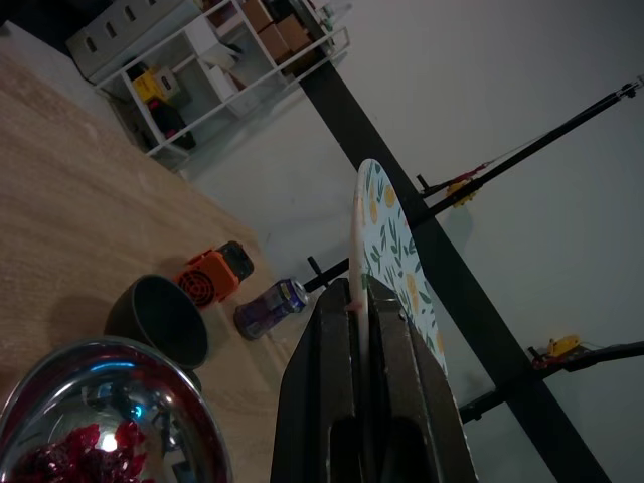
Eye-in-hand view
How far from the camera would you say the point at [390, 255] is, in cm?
16.7 cm
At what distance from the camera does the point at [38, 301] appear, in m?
0.317 m
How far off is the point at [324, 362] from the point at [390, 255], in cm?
10.0 cm
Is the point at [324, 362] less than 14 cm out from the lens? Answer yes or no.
Yes
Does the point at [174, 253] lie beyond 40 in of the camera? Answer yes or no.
No
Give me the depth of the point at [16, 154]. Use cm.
38.8 cm
